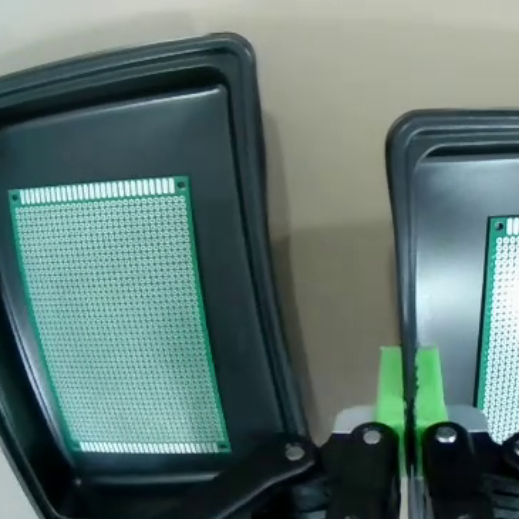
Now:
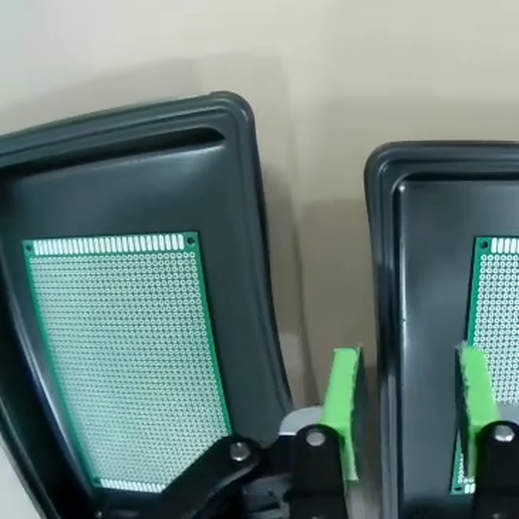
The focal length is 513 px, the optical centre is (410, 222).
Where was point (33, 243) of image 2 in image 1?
[19, 192]
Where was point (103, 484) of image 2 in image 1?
[82, 447]
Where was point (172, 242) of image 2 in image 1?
[162, 186]
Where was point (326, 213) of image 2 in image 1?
[316, 159]
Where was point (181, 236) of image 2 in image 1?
[171, 180]
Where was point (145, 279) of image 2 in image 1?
[133, 226]
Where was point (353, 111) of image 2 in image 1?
[344, 60]
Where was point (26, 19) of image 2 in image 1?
out of view
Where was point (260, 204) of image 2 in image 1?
[258, 140]
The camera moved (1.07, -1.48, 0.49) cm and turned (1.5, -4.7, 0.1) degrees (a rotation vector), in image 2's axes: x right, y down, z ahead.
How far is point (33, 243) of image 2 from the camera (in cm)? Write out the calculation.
Same point in image 1: (19, 192)
Lens distortion: too large to triangulate
Depth ~ 16.1 cm
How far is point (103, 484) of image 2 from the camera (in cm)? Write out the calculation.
Same point in image 1: (82, 447)
Lens distortion: too large to triangulate
Depth ~ 18.7 cm
